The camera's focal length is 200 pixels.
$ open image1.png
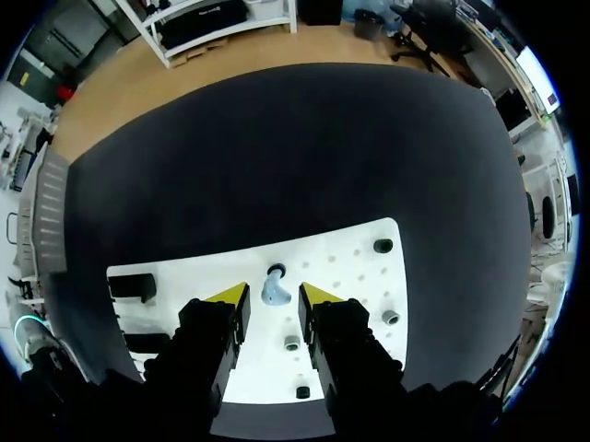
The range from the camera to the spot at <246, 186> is 15.5 centimeters.
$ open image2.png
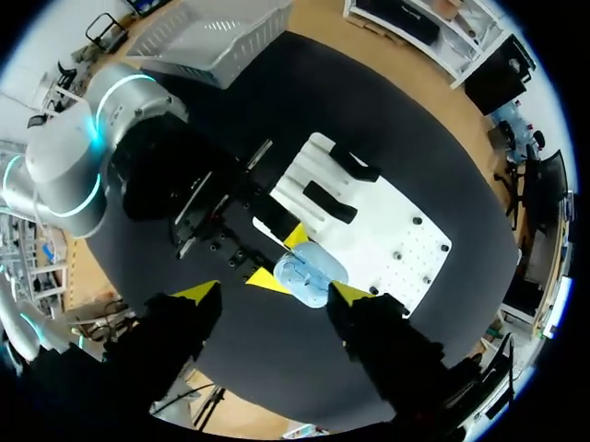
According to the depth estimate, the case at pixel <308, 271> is 13.7 centimeters from the camera.
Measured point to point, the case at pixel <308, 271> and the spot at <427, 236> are 23.0 centimeters apart.
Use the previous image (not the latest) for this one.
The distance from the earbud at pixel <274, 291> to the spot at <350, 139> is 13.5 centimeters.
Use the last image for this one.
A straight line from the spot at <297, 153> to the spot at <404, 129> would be 18.7 centimeters long.
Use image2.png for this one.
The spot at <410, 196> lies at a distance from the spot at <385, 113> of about 13.9 centimeters.
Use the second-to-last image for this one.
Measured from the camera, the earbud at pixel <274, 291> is 10.3 centimeters away.
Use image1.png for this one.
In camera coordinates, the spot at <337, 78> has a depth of 16.5 centimeters.
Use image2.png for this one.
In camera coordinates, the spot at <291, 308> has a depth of 26.4 centimeters.
